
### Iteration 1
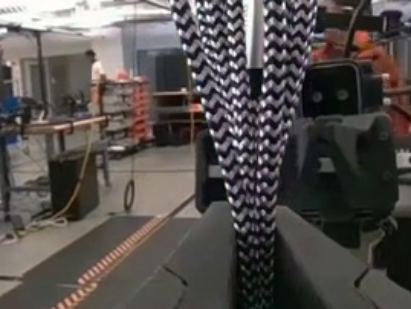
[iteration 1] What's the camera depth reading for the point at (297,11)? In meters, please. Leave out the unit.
0.09
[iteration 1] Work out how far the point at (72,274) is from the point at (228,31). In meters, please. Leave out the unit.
3.12

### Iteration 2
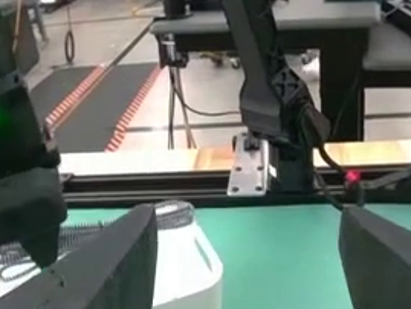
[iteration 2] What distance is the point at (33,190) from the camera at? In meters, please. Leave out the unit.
0.30
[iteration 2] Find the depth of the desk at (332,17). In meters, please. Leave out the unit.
0.91

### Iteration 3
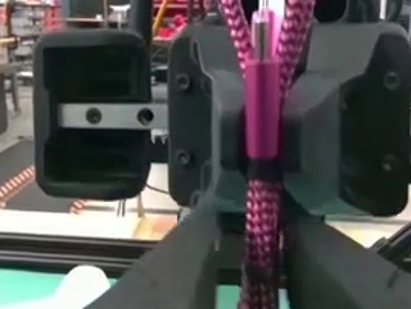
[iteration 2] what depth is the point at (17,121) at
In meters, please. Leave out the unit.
0.33
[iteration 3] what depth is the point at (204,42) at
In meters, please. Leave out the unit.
0.15
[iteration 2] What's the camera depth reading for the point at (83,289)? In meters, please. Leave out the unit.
0.07
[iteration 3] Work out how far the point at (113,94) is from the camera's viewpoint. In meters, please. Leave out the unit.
0.18
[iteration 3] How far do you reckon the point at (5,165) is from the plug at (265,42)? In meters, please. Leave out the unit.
3.60
